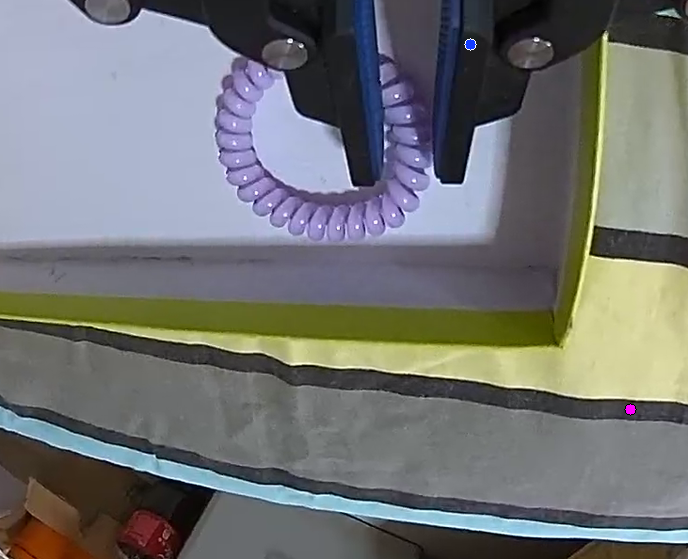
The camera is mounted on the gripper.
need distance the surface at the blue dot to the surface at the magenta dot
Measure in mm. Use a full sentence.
distance from the surface at the blue dot to the surface at the magenta dot is roughly 122 millimeters

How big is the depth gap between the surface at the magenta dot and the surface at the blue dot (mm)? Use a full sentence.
The front-to-back separation from the surface at the blue dot back to the surface at the magenta dot is 75 millimeters.

